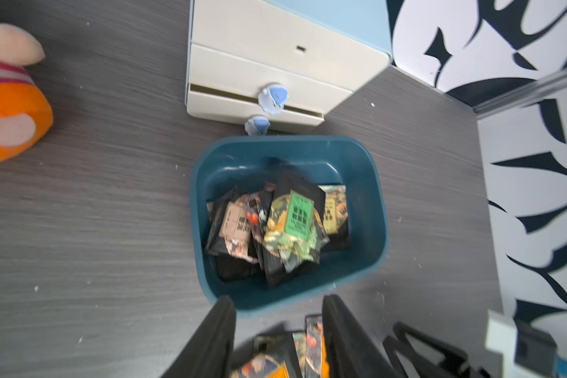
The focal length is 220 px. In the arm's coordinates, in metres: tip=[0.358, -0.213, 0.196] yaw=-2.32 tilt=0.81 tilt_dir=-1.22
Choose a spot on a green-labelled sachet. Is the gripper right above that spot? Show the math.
Green-labelled sachet: at (298, 214)
Where the gripper would land: (209, 269)
Gap right in the image ≈ 0.091 m
Gap up in the image ≈ 0.058 m
Image right, in the arm's axes = (cos(yaw), sin(yaw)) = (cos(-2.32), sin(-2.32)) = (-0.681, -0.732)
Image up, in the arm's axes = (-sin(yaw), cos(yaw)) = (0.732, -0.681)
Move = gap right * image right + gap up * image up = 0.091 * (-0.681, -0.732) + 0.058 * (0.732, -0.681) = (-0.020, -0.106) m
New position = tip + move = (0.358, -0.213) + (-0.020, -0.106) = (0.338, -0.319) m
Distance to move = sqrt((-0.020)^2 + (-0.106)^2) = 0.108 m
Lined up (within 0.02 m)? 0.108 >= 0.02, so no
